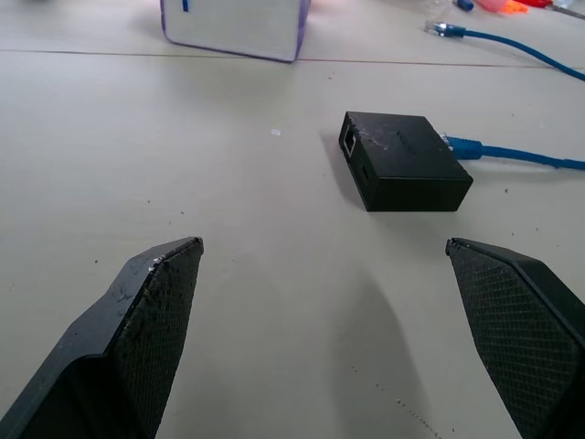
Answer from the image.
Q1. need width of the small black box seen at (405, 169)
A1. Roughly 4.8 cm.

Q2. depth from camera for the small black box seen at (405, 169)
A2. Estimated at 14.8 cm.

